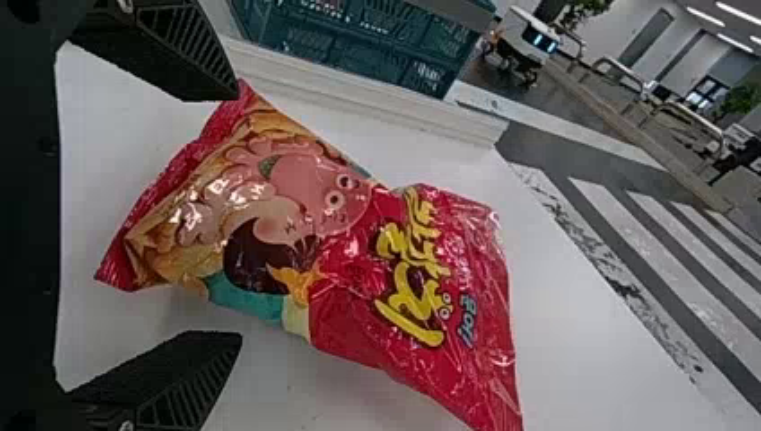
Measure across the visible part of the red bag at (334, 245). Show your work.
Real span ≈ 20.9 cm
Endpoints: (160, 177), (507, 314)
Span in pixels = √((507 − 160)² + (314 − 177)²) = 373 px
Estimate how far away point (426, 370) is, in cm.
18.4
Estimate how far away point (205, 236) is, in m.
0.171
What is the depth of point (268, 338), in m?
0.213
